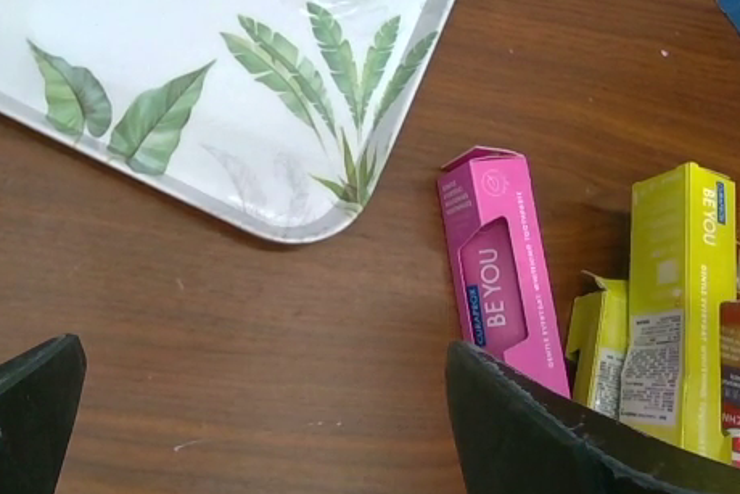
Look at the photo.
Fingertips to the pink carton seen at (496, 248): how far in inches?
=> 8.0 inches.
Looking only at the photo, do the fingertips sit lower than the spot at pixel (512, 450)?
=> No.
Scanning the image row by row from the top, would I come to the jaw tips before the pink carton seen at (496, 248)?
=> No.
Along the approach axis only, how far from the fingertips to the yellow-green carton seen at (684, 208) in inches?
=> 5.2 inches.
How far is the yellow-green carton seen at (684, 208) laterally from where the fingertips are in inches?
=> 7.7 inches to the right.
